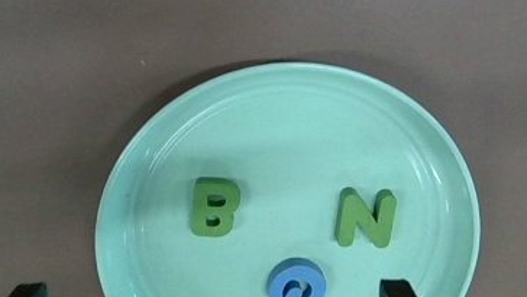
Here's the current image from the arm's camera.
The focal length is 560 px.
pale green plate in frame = yes
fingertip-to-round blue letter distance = 16 cm
